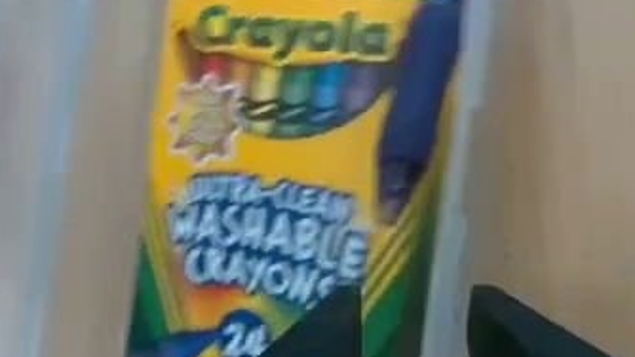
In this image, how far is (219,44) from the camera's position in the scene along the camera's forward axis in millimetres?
163

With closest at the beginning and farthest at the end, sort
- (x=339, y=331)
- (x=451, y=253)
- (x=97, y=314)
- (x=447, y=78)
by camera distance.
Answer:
(x=339, y=331) < (x=447, y=78) < (x=451, y=253) < (x=97, y=314)

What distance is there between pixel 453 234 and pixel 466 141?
0.082ft

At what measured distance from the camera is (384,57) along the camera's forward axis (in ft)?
0.47

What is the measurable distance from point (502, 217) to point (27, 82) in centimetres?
19.4

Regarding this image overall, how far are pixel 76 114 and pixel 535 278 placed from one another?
174mm

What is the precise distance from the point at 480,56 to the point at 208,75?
7.2cm

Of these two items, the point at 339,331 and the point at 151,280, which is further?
the point at 151,280

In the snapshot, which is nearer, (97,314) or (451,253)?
(451,253)

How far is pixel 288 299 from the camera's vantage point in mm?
147

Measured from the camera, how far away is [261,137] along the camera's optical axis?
6.09 inches

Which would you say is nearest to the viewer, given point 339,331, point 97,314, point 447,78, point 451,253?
point 339,331

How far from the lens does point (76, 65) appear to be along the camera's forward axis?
0.24 m

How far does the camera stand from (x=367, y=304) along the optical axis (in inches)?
5.49

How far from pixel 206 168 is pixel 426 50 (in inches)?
2.47

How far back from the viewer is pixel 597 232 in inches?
5.65

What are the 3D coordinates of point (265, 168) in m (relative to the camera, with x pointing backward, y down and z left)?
(-0.153, -0.002, 0.013)

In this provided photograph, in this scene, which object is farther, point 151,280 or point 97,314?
point 97,314

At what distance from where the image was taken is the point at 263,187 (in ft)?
0.50

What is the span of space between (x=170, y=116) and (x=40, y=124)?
0.10 m

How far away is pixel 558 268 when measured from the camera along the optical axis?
147 mm

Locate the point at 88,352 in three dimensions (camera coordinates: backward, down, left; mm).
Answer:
(-218, 62, 80)

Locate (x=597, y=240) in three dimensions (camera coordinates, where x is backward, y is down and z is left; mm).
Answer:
(-143, 15, -68)
